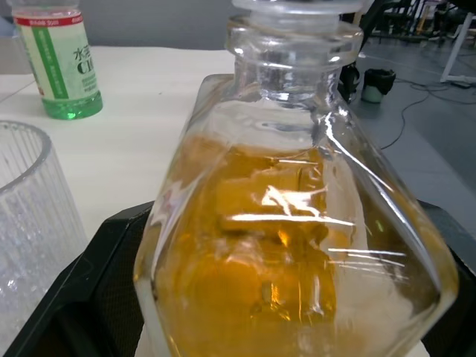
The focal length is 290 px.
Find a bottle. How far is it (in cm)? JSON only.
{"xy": [50, 26], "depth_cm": 27.9}
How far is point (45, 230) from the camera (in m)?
0.108
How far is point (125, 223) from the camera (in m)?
0.065
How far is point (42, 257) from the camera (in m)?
0.110
